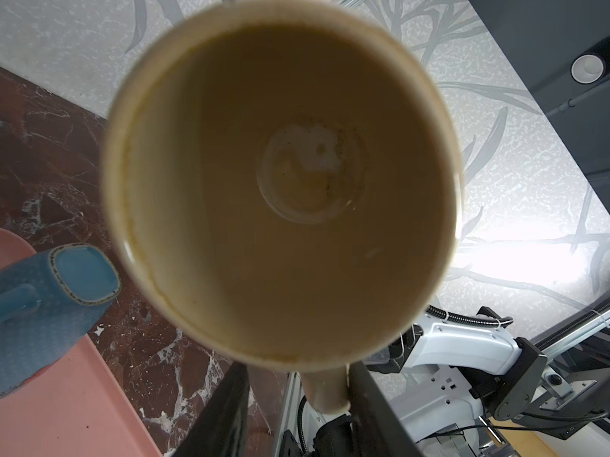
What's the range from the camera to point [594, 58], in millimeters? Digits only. 1402
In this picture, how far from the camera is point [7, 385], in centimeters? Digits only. 18.0
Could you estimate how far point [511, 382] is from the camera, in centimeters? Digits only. 35.3
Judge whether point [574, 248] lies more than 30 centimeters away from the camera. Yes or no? yes
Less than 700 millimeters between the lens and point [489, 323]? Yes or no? yes
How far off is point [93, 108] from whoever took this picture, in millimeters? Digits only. 552
